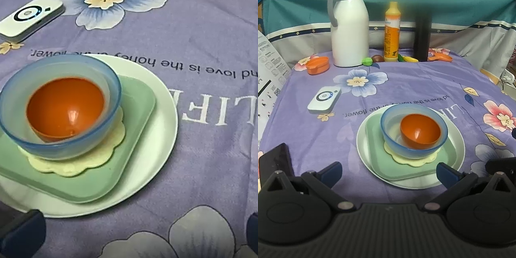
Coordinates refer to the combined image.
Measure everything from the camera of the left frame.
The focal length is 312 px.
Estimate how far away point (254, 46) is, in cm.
35.7
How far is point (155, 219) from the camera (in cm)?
22.7
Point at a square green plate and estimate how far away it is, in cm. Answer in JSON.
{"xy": [136, 112], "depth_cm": 28.1}
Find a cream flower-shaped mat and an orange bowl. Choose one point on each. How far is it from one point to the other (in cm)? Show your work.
Cream flower-shaped mat: pixel (67, 168), depth ~ 24.5 cm
Orange bowl: pixel (67, 110), depth ~ 26.2 cm
Offset across the image ~ 4.8 cm
Depth offset = 26.2 - 24.5 = 1.7 cm
Distance = sqrt(offset across the image**2 + depth offset**2) = sqrt(4.8**2 + 1.7**2) = 5.1 cm
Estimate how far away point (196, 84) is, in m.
0.320
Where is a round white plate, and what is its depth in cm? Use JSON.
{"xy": [164, 123], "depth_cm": 27.0}
